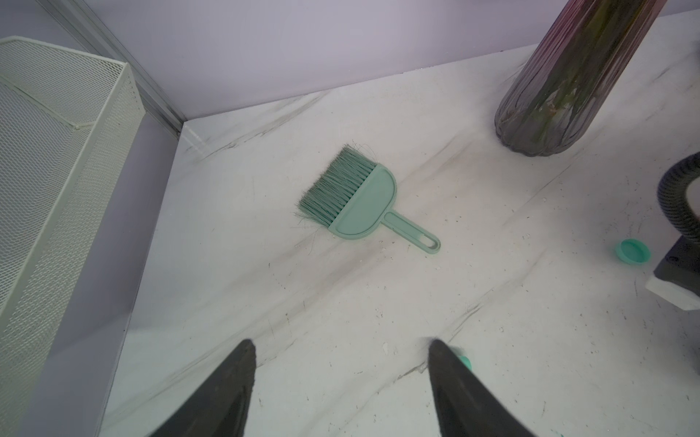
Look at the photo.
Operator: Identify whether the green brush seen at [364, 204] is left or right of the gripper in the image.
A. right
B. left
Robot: A.
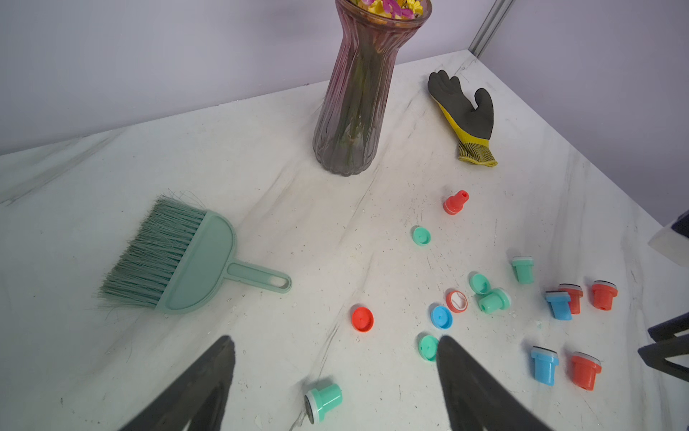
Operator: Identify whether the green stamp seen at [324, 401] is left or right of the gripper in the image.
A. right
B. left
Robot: B.
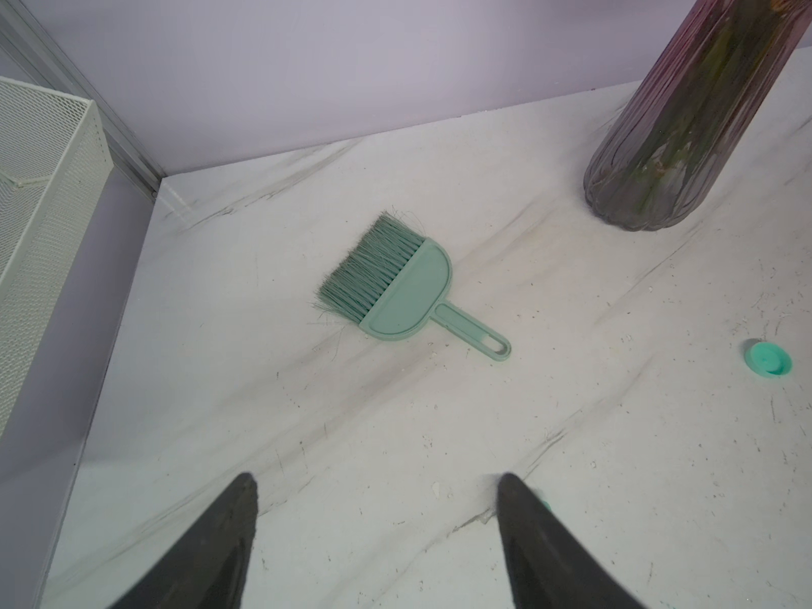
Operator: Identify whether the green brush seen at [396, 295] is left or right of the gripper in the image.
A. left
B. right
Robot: B.
